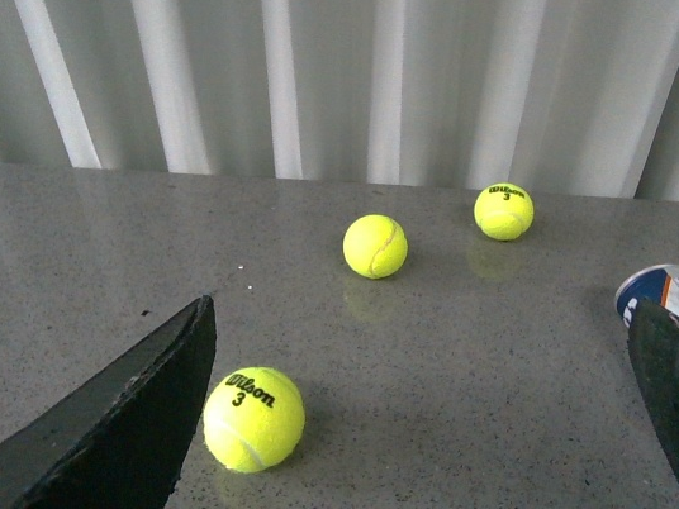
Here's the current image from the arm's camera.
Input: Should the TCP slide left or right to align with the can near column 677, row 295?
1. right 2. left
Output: 1.
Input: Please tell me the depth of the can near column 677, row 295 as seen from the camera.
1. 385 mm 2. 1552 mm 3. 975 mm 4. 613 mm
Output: 1.
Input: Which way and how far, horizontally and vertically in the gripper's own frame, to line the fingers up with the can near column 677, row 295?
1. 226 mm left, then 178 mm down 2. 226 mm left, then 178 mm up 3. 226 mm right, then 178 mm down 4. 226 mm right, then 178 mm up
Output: 3.
